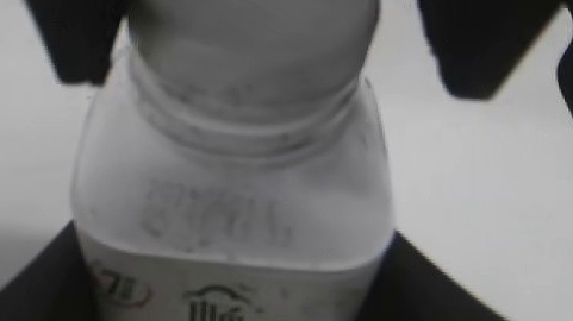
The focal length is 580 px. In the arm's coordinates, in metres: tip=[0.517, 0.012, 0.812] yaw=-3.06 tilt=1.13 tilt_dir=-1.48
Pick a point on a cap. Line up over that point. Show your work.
Cap: pixel (256, 7)
Spot straight below the gripper: (226, 256)
Gap right in the image ≈ 0.004 m
Gap up in the image ≈ 0.009 m
Image right, in the arm's axes = (cos(yaw), sin(yaw)) = (cos(-3.06), sin(-3.06)) = (-0.997, -0.082)
Image up, in the arm's axes = (-sin(yaw), cos(yaw)) = (0.082, -0.997)
Move = gap right × image right + gap up × image up = 0.004 × (-0.997, -0.082) + 0.009 × (0.082, -0.997) = (-0.003, -0.009) m
Target = tip + move = (0.517, 0.012) + (-0.003, -0.009) = (0.514, 0.003) m
Distance to move = √((-0.003)² + (-0.009)²) = 0.009 m
Already lined up (within 0.02 m)? 0.009 < 0.02, so yes
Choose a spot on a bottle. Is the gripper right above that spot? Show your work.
Bottle: pixel (232, 222)
Spot straight below the gripper: (226, 256)
Gap right in the image ≈ 0.001 m
Gap up in the image ≈ -0.012 m (measured parallel to the ground, though from here the point appears above the landing spot)
Image right, in the arm's axes = (cos(yaw), sin(yaw)) = (cos(-3.06), sin(-3.06)) = (-0.997, -0.082)
Image up, in the arm's axes = (-sin(yaw), cos(yaw)) = (0.082, -0.997)
Move = gap right × image right + gap up × image up = 0.001 × (-0.997, -0.082) + (-0.012) × (0.082, -0.997) = (-0.002, 0.012) m
Target = tip + move = (0.517, 0.012) + (-0.002, 0.012) = (0.515, 0.024) m
Distance to move = √((-0.002)² + 0.012²) = 0.012 m
Lined up (within 0.02 m)? 0.012 < 0.02, so yes
